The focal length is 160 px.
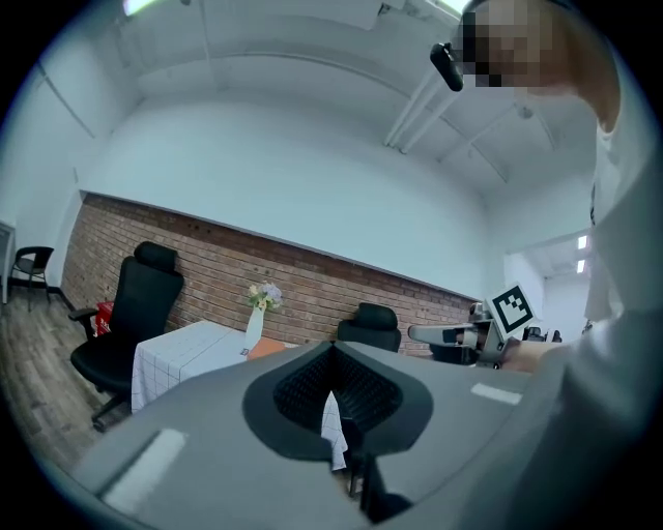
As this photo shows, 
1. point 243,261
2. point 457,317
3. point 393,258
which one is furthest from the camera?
point 457,317

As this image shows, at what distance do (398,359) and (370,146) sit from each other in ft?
5.909

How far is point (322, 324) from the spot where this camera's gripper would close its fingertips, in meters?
1.043

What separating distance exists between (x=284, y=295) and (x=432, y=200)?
1.698 meters

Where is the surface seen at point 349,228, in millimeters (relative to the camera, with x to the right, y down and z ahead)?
(135, -262, 1104)

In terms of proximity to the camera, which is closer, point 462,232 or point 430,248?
point 430,248

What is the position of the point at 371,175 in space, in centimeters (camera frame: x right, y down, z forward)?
(35.9, -79.1, 125.3)

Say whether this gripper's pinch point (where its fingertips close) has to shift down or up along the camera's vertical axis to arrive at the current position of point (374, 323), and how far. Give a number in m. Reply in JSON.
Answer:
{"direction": "down", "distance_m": 0.362}

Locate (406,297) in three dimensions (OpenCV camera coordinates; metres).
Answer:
(0.670, 0.294, 1.289)

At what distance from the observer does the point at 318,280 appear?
3.695 feet

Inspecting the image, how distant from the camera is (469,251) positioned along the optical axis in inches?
57.49

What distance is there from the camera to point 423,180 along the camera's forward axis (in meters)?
1.437

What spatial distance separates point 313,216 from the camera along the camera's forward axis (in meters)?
1.051

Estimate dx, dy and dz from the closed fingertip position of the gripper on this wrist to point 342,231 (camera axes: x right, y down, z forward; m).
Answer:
(0.073, -0.288, 0.976)

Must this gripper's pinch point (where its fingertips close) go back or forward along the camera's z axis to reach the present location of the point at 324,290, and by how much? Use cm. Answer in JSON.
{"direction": "forward", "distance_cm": 101.4}

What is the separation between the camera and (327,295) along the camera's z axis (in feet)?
3.687

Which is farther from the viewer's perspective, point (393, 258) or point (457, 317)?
point (457, 317)

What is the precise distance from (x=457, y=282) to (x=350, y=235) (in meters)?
1.210

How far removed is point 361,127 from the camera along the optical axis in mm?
1357

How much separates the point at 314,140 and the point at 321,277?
1.213 metres

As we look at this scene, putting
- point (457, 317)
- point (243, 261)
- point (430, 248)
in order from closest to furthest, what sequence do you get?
point (243, 261) < point (430, 248) < point (457, 317)

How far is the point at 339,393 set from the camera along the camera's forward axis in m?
0.090

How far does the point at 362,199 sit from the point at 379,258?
49.1cm

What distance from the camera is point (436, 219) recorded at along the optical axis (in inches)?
54.13

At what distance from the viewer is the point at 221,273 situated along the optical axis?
96.2 centimetres

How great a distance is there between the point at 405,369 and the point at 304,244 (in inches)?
38.51

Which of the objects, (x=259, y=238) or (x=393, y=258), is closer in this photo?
(x=259, y=238)
